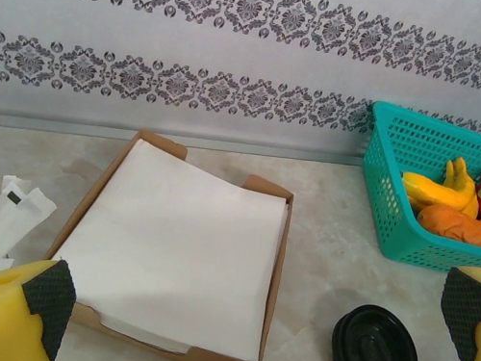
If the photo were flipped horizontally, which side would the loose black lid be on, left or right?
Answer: left
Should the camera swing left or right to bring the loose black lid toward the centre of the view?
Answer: right
